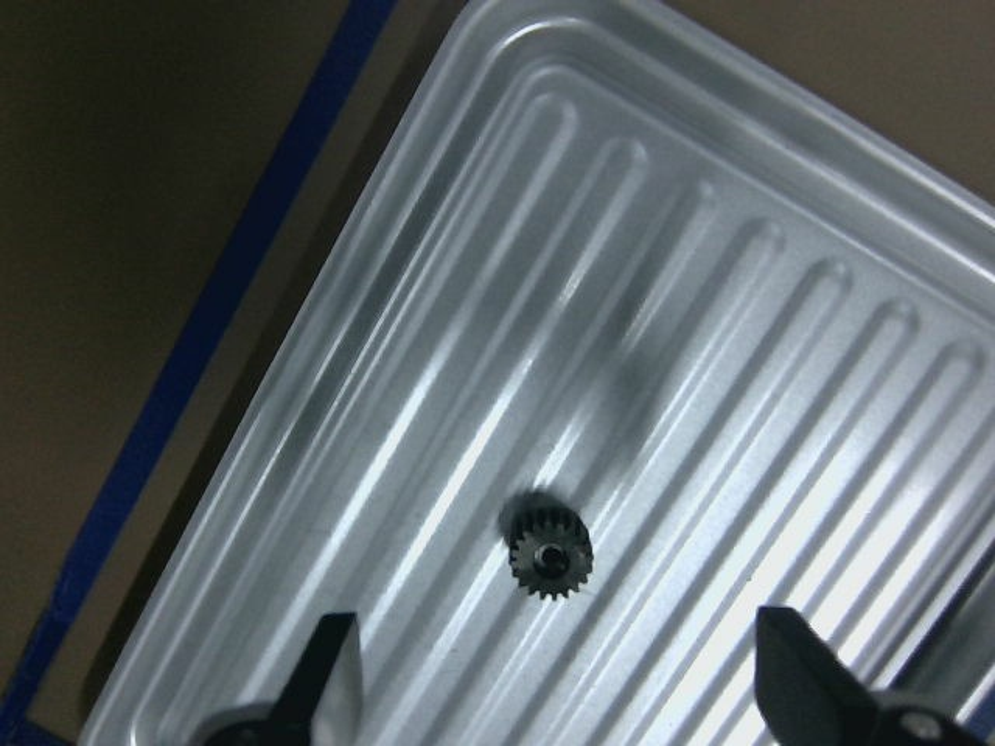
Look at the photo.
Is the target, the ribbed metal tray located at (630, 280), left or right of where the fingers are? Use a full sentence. To line up with the ribbed metal tray located at (630, 280), the gripper must shift right.
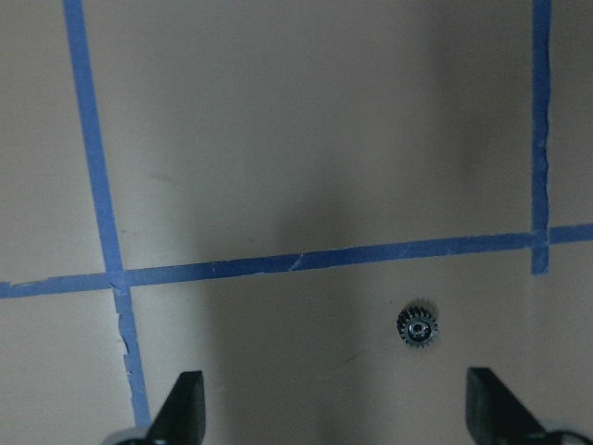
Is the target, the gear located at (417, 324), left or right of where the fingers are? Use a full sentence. To line up with the gear located at (417, 324), the gripper must shift right.
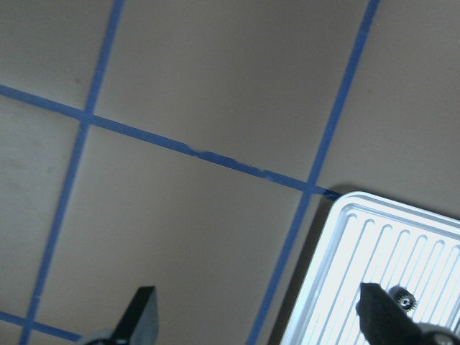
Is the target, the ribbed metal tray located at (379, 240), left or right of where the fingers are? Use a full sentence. To line up with the ribbed metal tray located at (379, 240), the gripper must shift right.
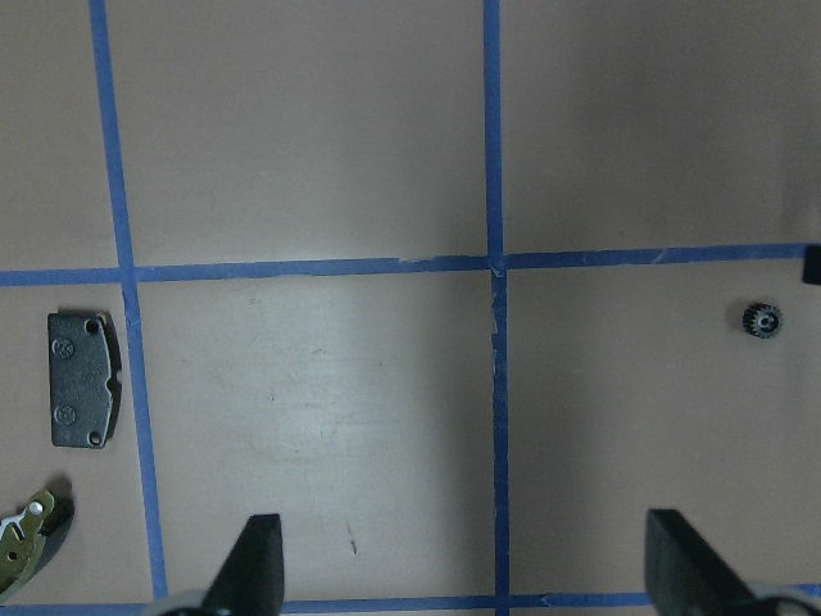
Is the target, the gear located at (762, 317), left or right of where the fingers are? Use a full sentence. To line up with the gear located at (762, 317), the gripper must shift right.
